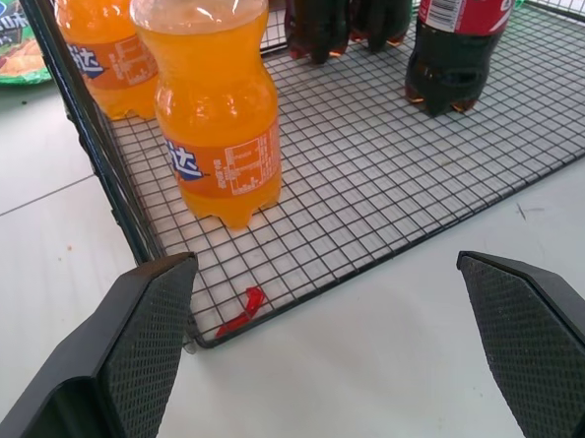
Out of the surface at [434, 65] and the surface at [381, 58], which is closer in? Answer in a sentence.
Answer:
Of the surface at [434, 65] and the surface at [381, 58], the camera is closer to the surface at [434, 65].
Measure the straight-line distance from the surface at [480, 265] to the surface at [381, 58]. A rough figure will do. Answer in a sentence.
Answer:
The surface at [480, 265] and the surface at [381, 58] are 33 cm apart.
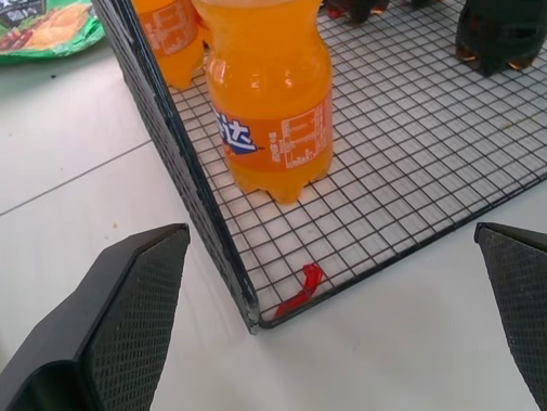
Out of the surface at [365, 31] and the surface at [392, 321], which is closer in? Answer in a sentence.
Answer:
Of the surface at [365, 31] and the surface at [392, 321], the camera is closer to the surface at [392, 321].
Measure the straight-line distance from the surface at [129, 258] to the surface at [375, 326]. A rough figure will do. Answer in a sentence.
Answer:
The surface at [129, 258] and the surface at [375, 326] are 14 cm apart.
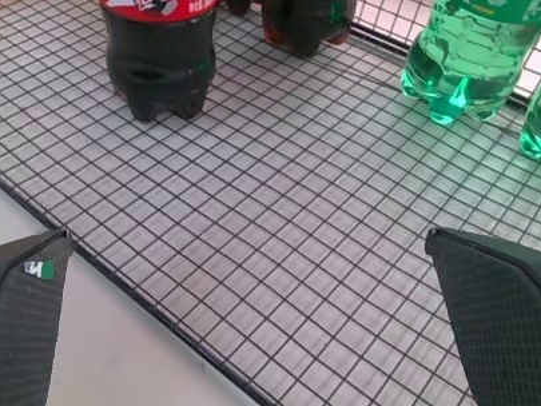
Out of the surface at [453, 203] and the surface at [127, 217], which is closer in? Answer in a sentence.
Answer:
Of the surface at [453, 203] and the surface at [127, 217], the camera is closer to the surface at [127, 217].
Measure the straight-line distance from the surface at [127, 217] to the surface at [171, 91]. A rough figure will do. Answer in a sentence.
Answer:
The surface at [127, 217] and the surface at [171, 91] are 8 cm apart.
